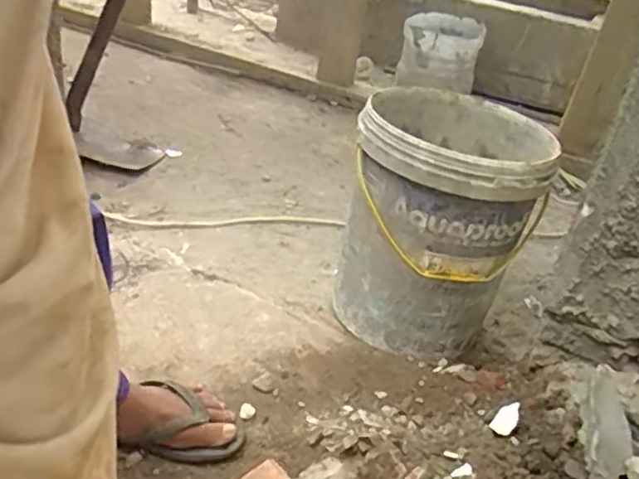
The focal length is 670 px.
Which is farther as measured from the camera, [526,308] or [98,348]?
[526,308]

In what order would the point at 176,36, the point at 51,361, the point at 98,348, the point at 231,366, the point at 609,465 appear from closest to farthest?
the point at 51,361 → the point at 98,348 → the point at 609,465 → the point at 231,366 → the point at 176,36

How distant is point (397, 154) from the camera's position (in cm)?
92.9

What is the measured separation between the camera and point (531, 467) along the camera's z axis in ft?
2.725

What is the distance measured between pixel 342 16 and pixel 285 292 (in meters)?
1.103

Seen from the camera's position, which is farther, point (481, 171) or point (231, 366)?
point (231, 366)

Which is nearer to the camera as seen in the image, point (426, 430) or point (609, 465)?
point (609, 465)

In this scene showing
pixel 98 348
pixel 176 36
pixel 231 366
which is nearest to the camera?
pixel 98 348

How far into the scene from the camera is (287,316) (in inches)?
44.05

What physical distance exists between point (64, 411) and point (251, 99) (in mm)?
1732

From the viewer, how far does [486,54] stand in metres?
2.151

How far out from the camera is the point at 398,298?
40.03 inches

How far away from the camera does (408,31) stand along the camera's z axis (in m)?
1.954

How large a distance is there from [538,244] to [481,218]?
1.945 feet

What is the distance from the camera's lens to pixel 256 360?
1.020 m

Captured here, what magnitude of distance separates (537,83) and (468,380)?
4.788 feet

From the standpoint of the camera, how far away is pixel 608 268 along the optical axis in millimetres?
879

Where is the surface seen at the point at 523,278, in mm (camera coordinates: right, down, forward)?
(416, 79, 1361)

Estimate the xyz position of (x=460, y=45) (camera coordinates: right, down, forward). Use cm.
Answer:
(42.3, -58.5, 200.1)

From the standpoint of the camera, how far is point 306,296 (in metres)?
1.201

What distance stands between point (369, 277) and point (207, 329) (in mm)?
275

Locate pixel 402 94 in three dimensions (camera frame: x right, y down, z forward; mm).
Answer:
(140, -243, 1118)

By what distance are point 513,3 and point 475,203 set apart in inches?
55.21
